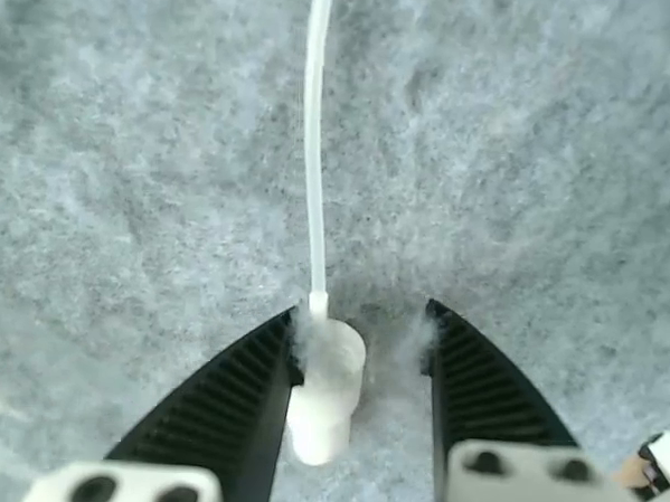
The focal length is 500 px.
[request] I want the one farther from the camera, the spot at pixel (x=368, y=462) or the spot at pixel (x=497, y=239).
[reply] spot at pixel (x=368, y=462)
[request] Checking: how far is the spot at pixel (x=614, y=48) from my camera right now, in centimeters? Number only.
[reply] 10.2
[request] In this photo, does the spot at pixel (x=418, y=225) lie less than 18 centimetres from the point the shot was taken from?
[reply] yep
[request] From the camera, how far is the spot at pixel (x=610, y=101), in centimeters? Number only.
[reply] 10.8
